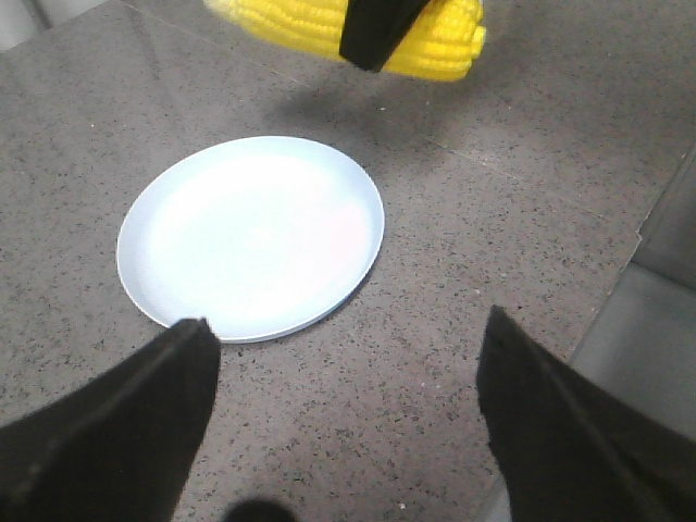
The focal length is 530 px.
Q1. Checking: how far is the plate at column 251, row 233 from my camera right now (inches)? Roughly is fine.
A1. 15 inches

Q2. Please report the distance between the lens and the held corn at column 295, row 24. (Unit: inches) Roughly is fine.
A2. 13 inches

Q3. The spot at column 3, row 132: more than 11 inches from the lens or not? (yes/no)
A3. Yes

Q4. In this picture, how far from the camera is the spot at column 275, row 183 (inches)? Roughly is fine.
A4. 16 inches

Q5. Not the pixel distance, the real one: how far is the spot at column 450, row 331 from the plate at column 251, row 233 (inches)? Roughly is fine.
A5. 6 inches

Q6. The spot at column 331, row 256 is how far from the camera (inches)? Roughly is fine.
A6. 14 inches

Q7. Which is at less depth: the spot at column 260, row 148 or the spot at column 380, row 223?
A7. The spot at column 380, row 223

